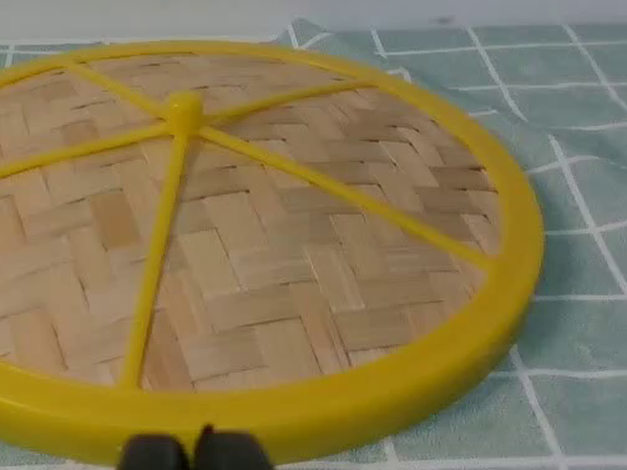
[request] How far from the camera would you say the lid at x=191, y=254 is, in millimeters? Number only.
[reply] 345
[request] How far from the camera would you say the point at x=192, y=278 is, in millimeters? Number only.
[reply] 336
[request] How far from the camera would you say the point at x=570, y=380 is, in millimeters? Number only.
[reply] 340
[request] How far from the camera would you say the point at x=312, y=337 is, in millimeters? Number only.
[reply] 322
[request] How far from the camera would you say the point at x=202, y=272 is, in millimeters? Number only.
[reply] 339
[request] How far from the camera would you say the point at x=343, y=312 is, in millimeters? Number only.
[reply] 331
